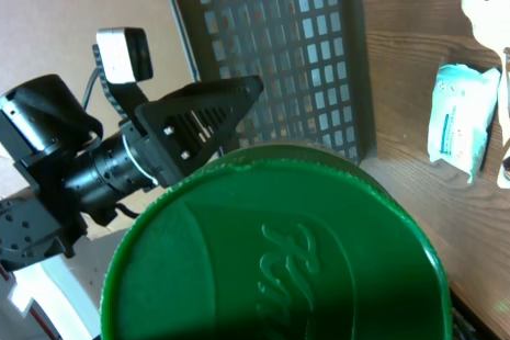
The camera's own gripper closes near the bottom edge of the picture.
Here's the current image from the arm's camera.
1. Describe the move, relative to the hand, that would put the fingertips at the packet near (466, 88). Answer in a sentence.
It needs 7.0 inches to the right, 0.9 inches up and 11.7 inches forward.
